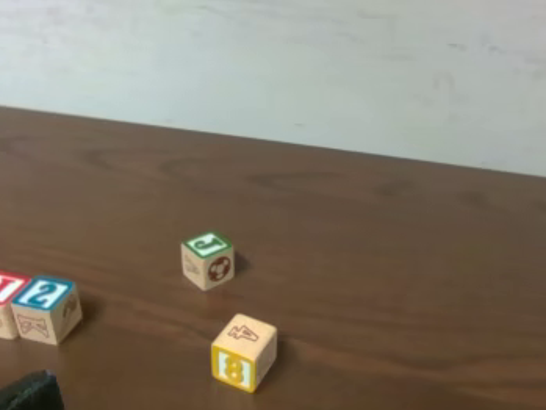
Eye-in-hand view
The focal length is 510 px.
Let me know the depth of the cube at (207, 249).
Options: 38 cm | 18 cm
38 cm
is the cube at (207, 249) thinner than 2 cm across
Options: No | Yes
No
